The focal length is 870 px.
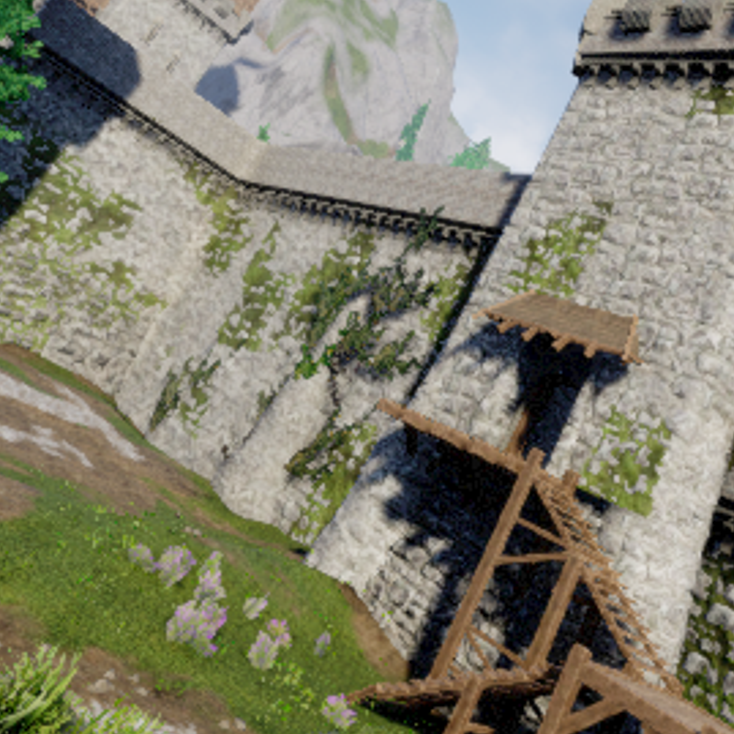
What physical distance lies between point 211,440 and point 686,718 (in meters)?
28.5

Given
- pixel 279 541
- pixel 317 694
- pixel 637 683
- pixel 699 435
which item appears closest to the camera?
pixel 637 683

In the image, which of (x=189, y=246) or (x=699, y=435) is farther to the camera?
(x=189, y=246)

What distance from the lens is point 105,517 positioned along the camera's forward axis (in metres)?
23.3

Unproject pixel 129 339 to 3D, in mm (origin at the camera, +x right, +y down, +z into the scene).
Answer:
(-12106, -1974, 50416)

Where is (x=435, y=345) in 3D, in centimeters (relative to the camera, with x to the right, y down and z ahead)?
(280, -98, 3477)

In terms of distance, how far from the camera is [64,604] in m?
18.5

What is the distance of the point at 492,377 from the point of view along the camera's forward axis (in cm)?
2776

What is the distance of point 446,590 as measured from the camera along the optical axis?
25976 mm

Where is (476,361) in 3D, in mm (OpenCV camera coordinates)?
(3614, -270, 28552)

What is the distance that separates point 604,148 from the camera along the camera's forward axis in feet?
92.5

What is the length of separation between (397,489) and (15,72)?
1578 cm

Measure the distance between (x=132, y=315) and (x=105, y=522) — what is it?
94.2 ft

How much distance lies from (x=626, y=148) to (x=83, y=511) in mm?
18545

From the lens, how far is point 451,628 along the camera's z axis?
74.9 feet

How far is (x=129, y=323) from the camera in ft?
165

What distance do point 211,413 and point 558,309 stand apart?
844 inches

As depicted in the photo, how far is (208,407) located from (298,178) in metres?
12.4

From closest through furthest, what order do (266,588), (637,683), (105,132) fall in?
(637,683), (266,588), (105,132)

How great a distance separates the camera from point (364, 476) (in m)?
29.4

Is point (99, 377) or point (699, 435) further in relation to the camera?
point (99, 377)

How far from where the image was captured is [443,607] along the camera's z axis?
1014 inches

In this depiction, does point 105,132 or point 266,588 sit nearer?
point 266,588
